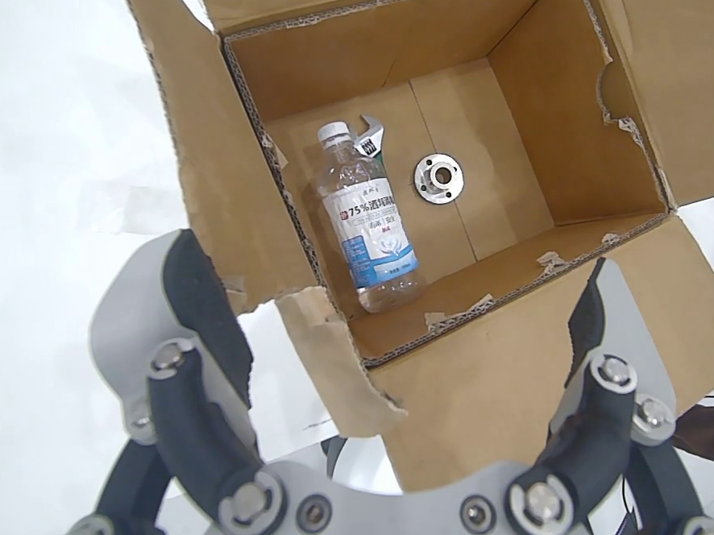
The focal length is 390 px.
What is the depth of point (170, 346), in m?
0.083
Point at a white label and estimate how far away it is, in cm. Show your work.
Location: (366, 217)
Edges: (354, 185), (387, 279)
Span in pixels = √((387 − 354)² + (279 − 185)²) = 100 px
Real span ≈ 9.0 cm
Depth = focal length × real span / span in pixels = 390 × 9.0 / 100 = 35.1 cm
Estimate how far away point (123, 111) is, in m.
0.358
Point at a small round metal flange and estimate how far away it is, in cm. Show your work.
Location: (437, 176)
Edges: (438, 153), (438, 204)
Span in pixels = 204 − 153 = 51 px
Real span ≈ 5.5 cm
Depth = focal length × real span / span in pixels = 390 × 5.5 / 51 = 42.1 cm
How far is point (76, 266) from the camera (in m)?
0.340
